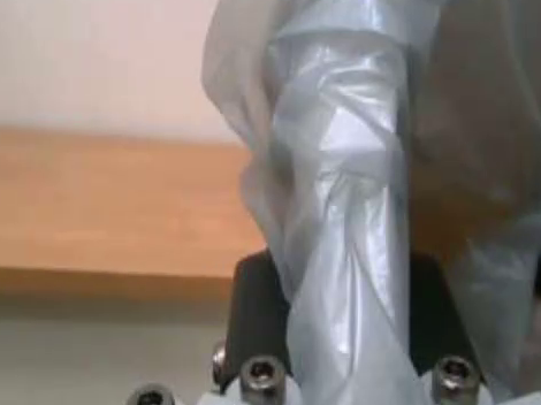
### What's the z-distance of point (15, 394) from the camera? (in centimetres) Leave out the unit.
34.6

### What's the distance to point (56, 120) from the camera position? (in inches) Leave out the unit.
25.1

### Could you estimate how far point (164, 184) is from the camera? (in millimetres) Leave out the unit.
493

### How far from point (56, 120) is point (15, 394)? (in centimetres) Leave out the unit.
34.1

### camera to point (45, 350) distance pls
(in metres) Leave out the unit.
0.343

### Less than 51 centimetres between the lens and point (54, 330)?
Yes.

